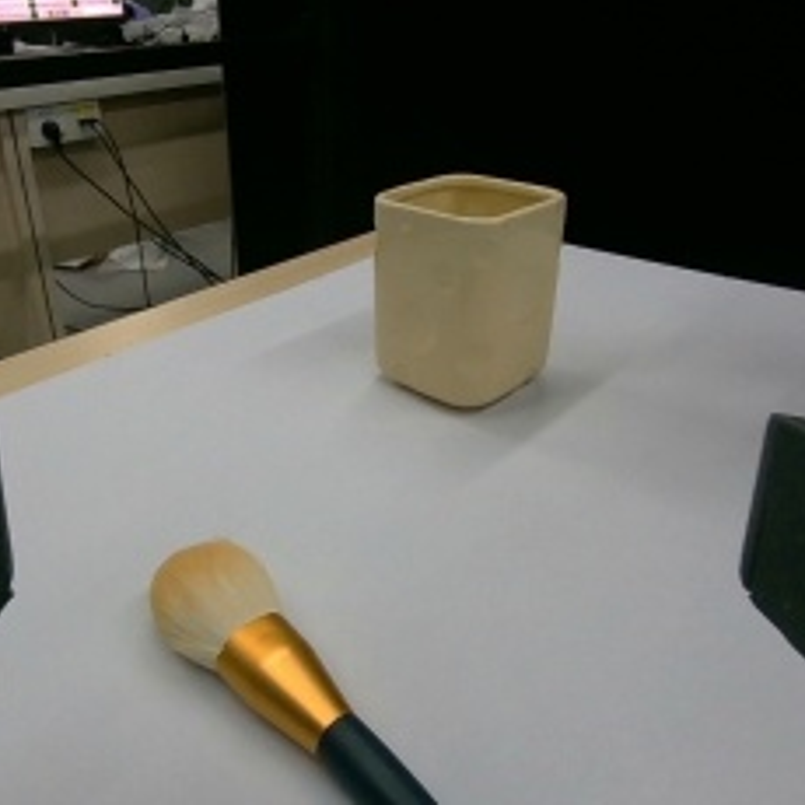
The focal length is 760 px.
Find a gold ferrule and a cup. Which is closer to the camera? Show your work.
Gold ferrule: pixel (271, 670), depth ≈ 24.3 cm
Cup: pixel (467, 257), depth ≈ 37.5 cm
Compare the depths: 24.3 < 37.5
Closer to the camera: gold ferrule
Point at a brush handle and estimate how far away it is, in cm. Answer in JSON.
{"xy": [355, 754], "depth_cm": 22.2}
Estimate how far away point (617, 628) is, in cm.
27.9
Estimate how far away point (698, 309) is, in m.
0.54
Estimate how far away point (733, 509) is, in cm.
33.8
